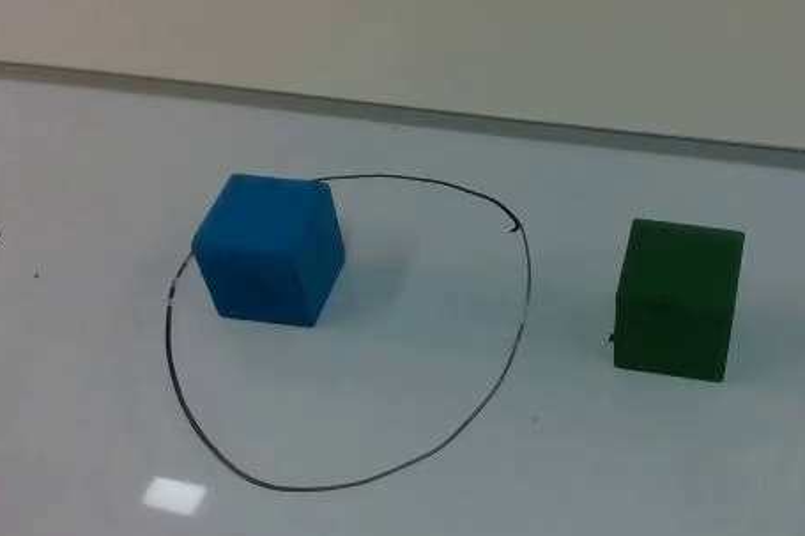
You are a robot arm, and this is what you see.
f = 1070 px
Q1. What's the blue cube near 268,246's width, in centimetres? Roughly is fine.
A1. 7 centimetres

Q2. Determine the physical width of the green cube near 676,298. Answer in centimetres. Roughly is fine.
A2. 5 centimetres

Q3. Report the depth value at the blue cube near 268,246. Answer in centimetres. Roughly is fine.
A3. 47 centimetres

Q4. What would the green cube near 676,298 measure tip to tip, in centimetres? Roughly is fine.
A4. 7 centimetres

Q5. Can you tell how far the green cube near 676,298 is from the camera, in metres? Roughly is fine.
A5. 0.44 metres

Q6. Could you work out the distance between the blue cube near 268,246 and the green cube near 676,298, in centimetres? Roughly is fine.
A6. 18 centimetres

